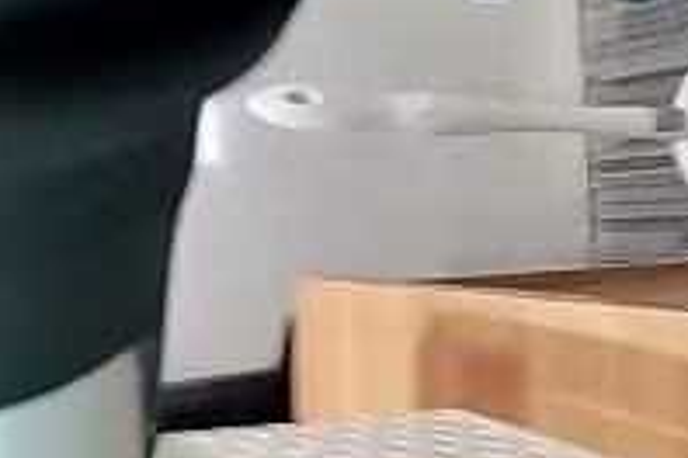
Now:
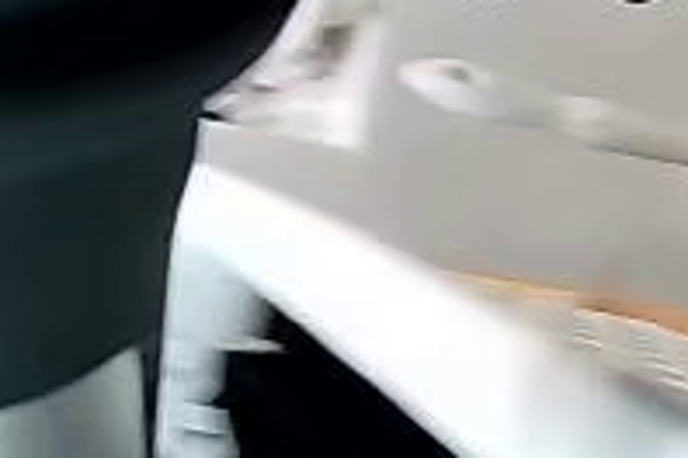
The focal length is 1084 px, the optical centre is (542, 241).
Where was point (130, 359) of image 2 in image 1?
on the gripper
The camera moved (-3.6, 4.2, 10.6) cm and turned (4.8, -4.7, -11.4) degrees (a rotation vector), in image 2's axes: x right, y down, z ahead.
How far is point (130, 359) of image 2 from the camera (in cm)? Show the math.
In image 1: it moves with the camera, so can't triangulate
Estimated depth ≈ 8.9 cm
